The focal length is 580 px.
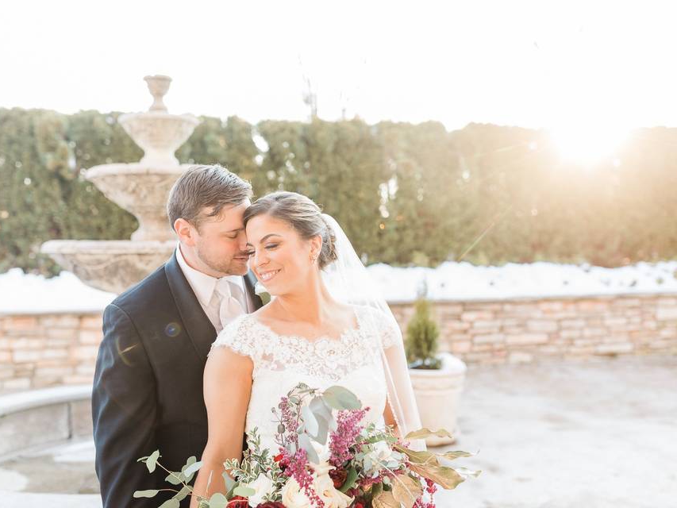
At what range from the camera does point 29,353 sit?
21.4 ft

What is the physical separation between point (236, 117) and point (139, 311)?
6662 mm

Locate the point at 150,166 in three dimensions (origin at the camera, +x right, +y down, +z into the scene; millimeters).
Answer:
(-1223, -570, 3766)

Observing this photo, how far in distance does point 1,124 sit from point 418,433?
8273 millimetres

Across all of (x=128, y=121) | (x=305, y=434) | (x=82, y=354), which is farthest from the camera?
(x=82, y=354)

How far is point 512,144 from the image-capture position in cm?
1009

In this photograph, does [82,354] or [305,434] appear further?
[82,354]

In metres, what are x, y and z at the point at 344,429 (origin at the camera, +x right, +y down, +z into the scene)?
(0.02, 0.46, 1.55)

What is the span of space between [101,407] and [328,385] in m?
0.84

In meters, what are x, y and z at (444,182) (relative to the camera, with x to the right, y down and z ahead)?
(1.75, -1.17, 9.68)

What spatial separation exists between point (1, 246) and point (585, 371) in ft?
27.2

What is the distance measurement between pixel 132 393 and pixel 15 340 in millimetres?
5261

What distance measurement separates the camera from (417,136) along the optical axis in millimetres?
9447

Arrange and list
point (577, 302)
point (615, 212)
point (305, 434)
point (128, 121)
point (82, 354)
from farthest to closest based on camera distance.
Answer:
1. point (615, 212)
2. point (577, 302)
3. point (82, 354)
4. point (128, 121)
5. point (305, 434)

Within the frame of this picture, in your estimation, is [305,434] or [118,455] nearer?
[305,434]

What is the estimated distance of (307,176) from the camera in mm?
8795

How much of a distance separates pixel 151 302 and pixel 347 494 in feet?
3.60

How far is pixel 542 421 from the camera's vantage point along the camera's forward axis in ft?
19.0

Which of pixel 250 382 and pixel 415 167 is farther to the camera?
pixel 415 167

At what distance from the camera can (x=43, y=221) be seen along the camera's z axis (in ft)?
26.9

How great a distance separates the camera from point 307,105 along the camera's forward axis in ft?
41.5

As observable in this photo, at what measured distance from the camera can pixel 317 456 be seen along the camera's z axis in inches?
59.6

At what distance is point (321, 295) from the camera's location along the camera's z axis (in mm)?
2374
